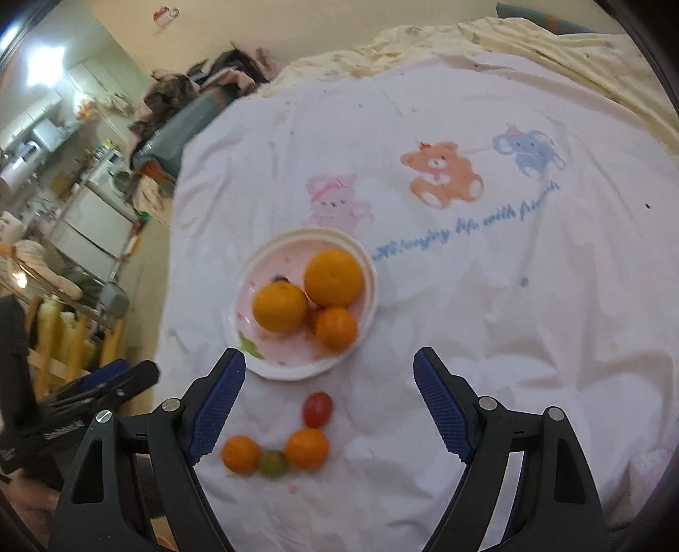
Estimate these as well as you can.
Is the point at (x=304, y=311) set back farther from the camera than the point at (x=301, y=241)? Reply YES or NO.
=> NO.
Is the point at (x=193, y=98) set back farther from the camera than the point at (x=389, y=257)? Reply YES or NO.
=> YES.
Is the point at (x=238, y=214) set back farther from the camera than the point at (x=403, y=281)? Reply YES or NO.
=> YES.
